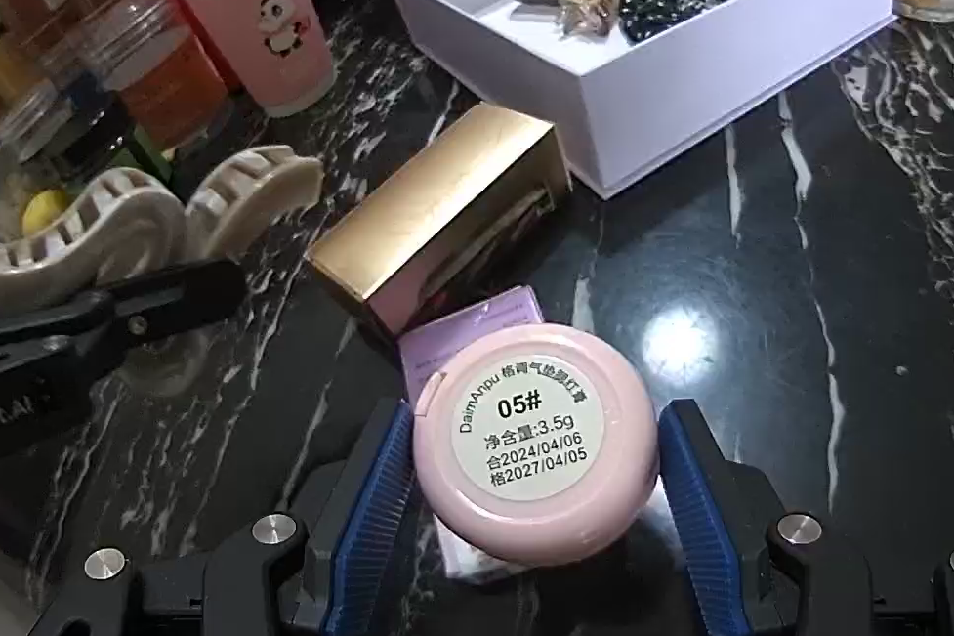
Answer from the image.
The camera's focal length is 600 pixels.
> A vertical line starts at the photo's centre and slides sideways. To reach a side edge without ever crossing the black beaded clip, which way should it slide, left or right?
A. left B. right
A
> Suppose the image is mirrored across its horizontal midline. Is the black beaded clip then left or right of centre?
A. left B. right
B
